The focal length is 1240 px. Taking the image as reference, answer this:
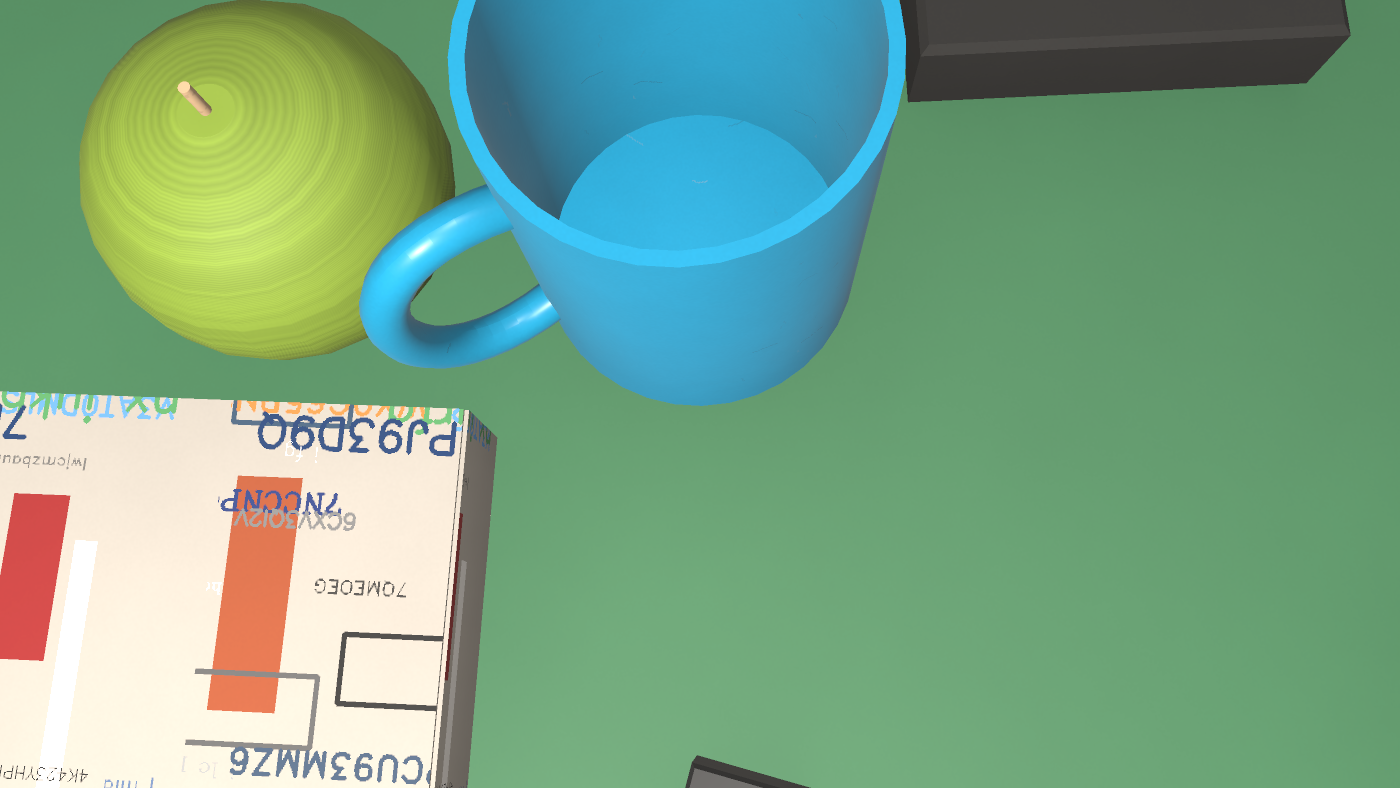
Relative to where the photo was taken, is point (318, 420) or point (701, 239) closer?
point (318, 420)

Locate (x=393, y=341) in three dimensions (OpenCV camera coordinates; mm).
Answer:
(-63, -11, 253)

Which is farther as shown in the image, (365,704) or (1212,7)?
(1212,7)

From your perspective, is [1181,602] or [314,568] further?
[1181,602]

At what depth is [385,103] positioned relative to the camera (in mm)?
269

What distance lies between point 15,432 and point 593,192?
15.0 centimetres

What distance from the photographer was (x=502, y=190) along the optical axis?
0.215 meters

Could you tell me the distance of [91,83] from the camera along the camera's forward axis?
0.343 m

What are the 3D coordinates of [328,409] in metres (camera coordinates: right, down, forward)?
(-0.085, 0.004, 0.284)

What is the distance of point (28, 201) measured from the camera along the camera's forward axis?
0.336 m

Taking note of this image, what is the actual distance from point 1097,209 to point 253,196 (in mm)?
208

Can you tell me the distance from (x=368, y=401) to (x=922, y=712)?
0.523 feet

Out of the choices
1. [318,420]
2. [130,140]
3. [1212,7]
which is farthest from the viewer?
[1212,7]

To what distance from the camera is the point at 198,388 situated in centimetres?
32.2

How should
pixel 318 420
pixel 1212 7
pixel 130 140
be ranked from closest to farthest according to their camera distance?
pixel 130 140 → pixel 318 420 → pixel 1212 7

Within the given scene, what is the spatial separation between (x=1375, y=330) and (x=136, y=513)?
30.4 centimetres

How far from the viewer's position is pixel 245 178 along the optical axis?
254mm

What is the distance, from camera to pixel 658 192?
0.325 metres

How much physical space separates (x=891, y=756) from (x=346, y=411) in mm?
152

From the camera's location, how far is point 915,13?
0.311m

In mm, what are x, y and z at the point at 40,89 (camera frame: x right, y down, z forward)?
(-183, -85, 343)

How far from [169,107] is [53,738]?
13.9 cm

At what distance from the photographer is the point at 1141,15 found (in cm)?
30.4
